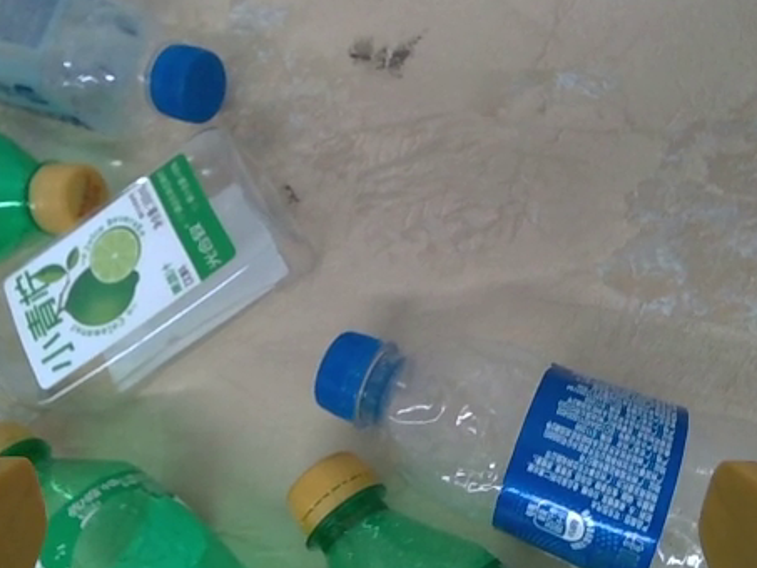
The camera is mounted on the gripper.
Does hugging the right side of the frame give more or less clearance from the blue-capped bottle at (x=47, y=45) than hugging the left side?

More.

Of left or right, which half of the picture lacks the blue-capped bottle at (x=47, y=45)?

Right.

